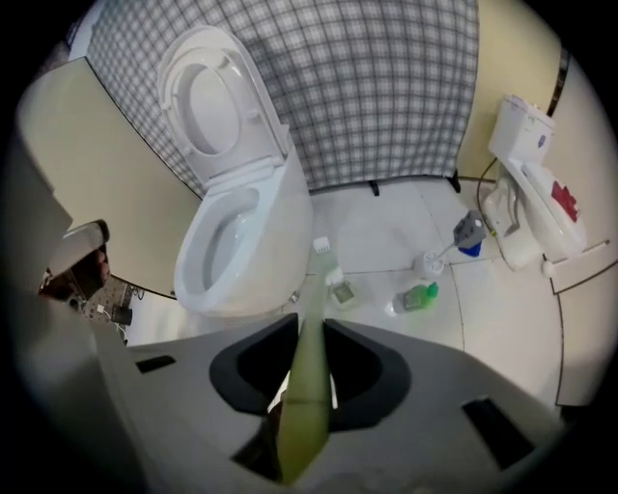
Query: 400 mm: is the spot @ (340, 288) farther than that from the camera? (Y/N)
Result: Y
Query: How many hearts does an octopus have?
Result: An octopus has three hearts.
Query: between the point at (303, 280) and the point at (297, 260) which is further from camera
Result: the point at (303, 280)
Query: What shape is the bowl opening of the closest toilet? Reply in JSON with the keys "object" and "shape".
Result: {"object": "toilet bowl opening", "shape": "oval"}
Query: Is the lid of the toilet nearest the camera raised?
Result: Yes, the lid of the nearest toilet is up.
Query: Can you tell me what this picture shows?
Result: A fisheye view past a gripper shows a white toilet with its lid up, a checked fabric behind it, a second white toilet to the right, and a few bottles and other small items on a white tiled floor.
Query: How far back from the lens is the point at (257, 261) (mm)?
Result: 316 mm
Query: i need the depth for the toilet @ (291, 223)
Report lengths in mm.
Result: 465 mm
